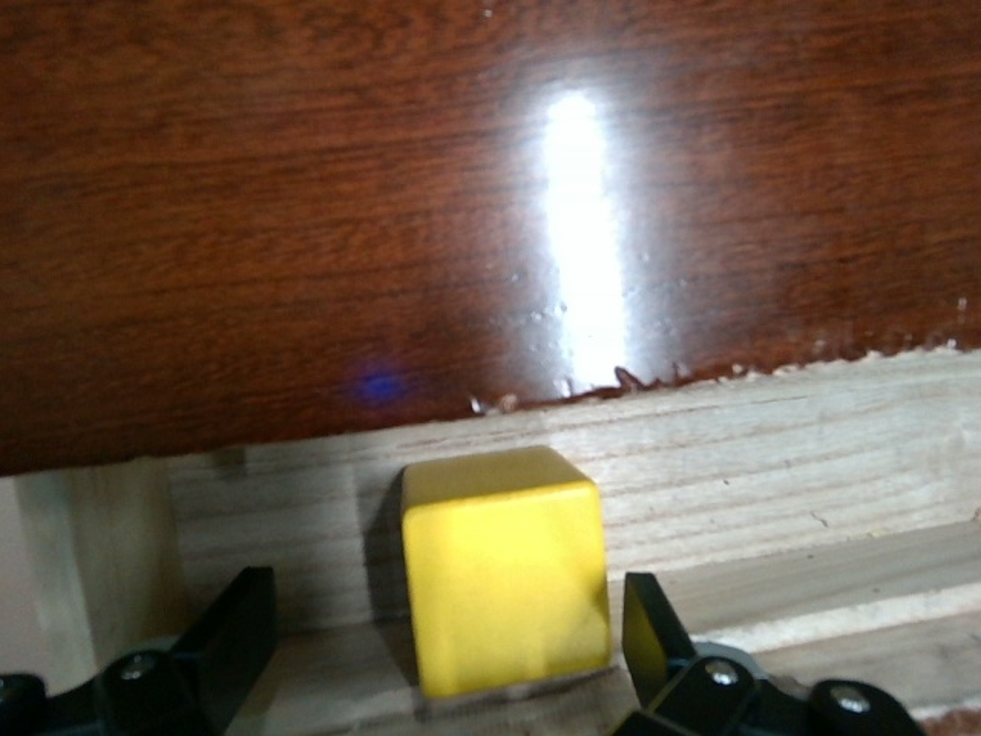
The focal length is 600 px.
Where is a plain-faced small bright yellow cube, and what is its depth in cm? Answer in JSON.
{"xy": [501, 528], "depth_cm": 14.6}
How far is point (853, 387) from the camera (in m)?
0.21
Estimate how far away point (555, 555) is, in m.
0.15
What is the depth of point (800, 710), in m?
0.10
